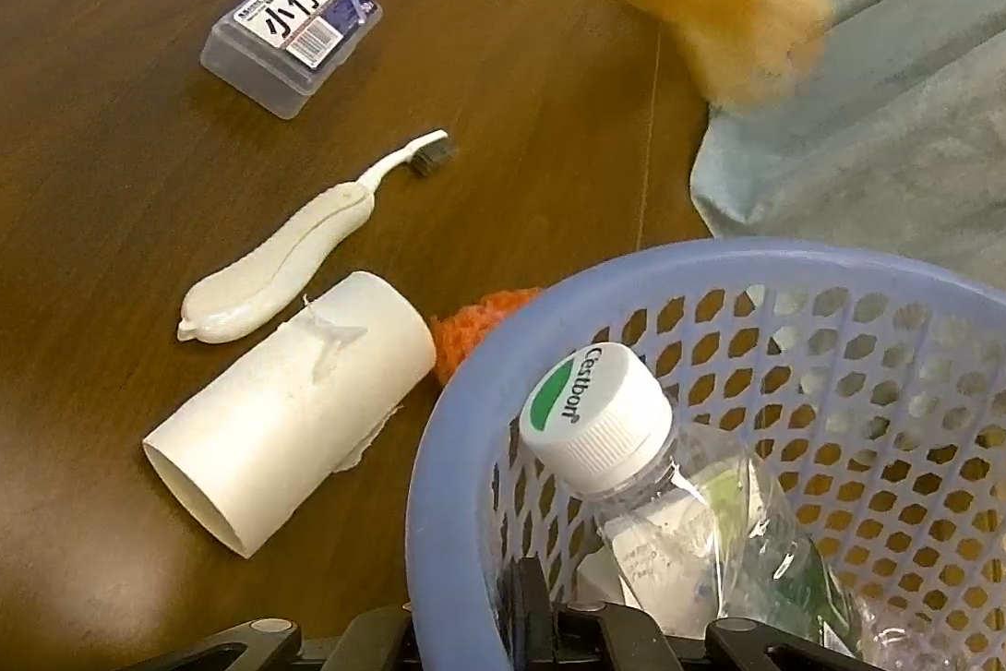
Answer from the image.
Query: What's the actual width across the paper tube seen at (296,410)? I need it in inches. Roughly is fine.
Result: 2 inches
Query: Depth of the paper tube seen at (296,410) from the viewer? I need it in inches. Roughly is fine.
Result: 8 inches
